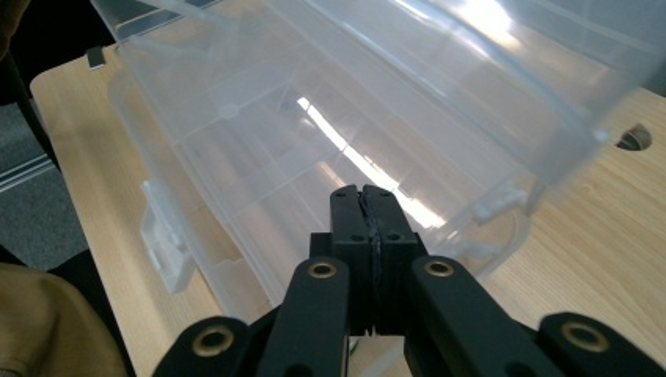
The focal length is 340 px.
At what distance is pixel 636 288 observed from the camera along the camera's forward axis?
28.0 centimetres

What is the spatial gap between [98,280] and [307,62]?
0.325 m

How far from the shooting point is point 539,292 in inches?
11.11

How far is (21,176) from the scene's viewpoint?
47.57 inches

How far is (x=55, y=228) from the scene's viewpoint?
108.9cm

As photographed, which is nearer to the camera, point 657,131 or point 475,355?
point 475,355

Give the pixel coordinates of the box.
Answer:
(275, 157)

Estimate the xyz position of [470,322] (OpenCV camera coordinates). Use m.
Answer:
(0.022, 0.022, 0.055)

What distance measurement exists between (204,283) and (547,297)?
291 millimetres

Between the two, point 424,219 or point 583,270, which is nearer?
point 424,219

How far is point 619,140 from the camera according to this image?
1.200 feet

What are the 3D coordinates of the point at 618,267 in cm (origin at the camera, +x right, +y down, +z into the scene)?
(24.5, 6.8, 29.1)

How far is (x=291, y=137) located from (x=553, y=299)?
10.08 inches

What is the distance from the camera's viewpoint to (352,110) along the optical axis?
0.295 meters

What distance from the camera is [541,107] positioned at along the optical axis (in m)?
0.293

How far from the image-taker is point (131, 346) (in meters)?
0.276

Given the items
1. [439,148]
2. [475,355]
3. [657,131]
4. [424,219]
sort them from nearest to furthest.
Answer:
[475,355] < [424,219] < [439,148] < [657,131]

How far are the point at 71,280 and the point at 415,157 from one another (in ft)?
1.293
